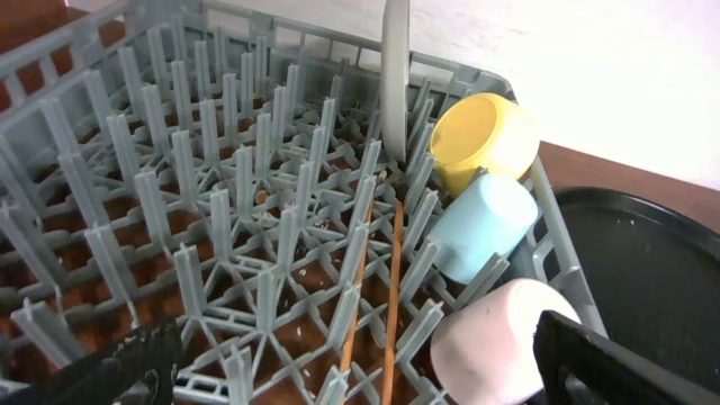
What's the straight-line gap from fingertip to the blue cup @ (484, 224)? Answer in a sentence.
The blue cup @ (484, 224) is located 0.221 meters from the end effector's fingertips.

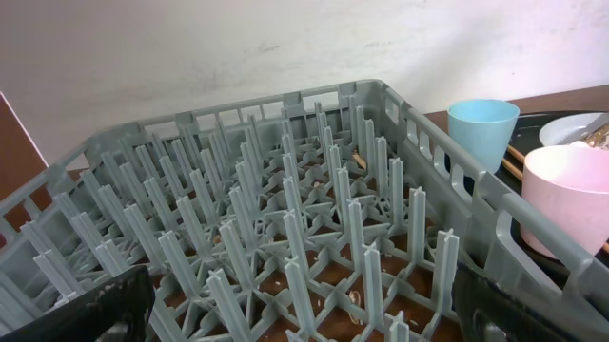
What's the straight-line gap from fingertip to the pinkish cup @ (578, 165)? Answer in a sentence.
The pinkish cup @ (578, 165) is located 0.307 meters from the end effector's fingertips.

